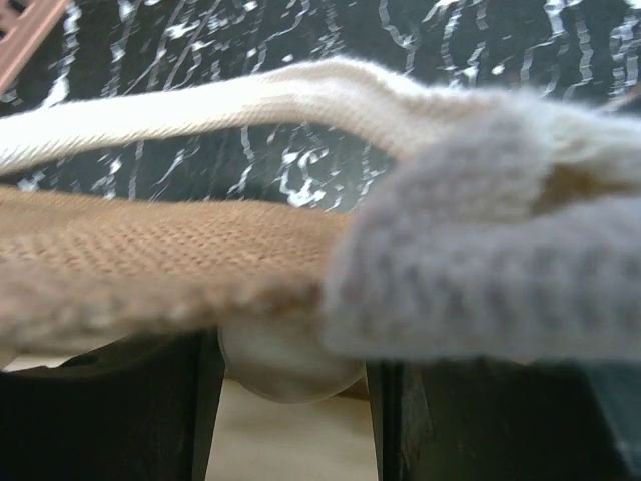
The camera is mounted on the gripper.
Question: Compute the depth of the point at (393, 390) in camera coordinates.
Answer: 10.0 cm

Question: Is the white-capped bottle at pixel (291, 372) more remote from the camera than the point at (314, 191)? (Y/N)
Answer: N

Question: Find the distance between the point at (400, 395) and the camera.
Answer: 9.3 cm

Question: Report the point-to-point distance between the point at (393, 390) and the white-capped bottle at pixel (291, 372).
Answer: 3.6 cm

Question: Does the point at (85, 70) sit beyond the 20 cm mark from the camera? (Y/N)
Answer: Y

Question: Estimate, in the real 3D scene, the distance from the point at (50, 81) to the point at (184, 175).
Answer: 11.9 cm

